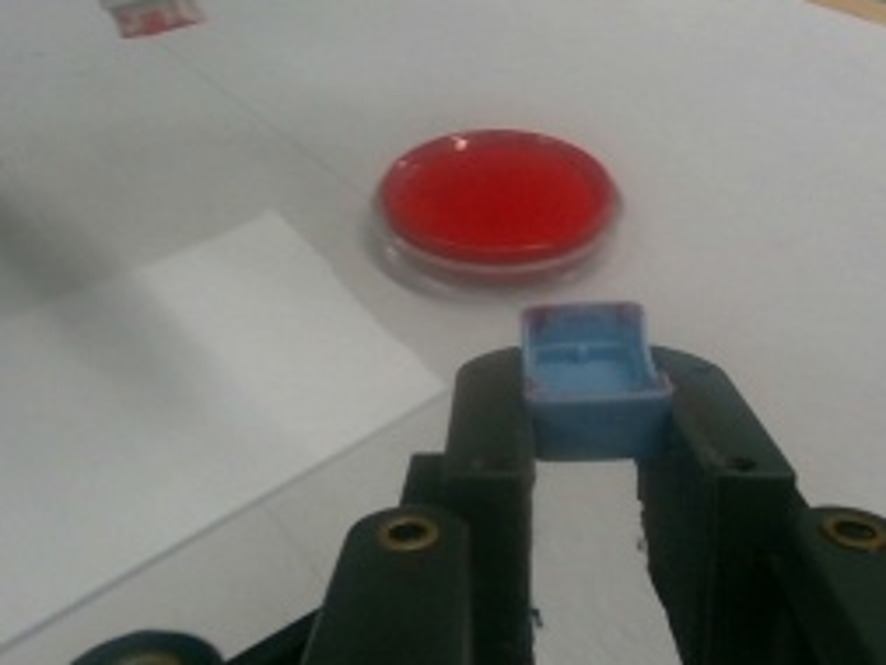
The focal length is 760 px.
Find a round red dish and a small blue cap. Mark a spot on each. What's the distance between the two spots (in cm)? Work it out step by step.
Round red dish: at (499, 197), depth ≈ 24.6 cm
Small blue cap: at (583, 372), depth ≈ 9.4 cm
Gap in the image plane ≈ 5.8 cm
Depth gap = 24.6 − 9.4 = 15.2 cm
Total distance = √(gap in the image plane² + depth gap²) = √(5.8² + 15.2²) = 16.3 cm
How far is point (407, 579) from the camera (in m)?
0.062
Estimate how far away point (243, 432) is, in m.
0.190
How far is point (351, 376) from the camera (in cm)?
20.5
